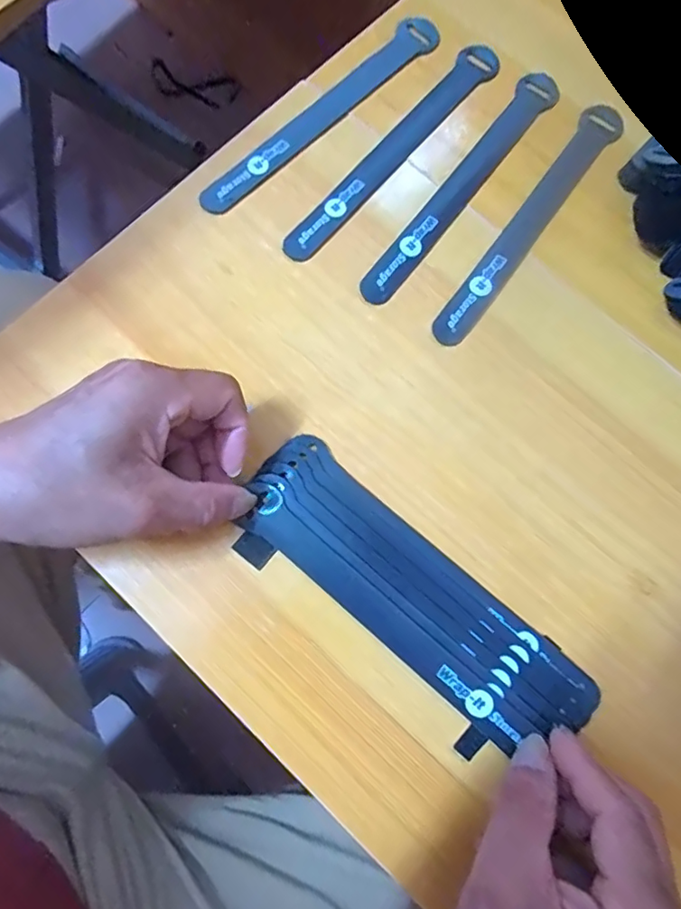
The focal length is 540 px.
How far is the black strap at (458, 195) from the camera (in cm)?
33.3
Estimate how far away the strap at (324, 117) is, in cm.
34.2
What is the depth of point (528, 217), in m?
0.326
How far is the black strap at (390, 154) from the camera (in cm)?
33.9
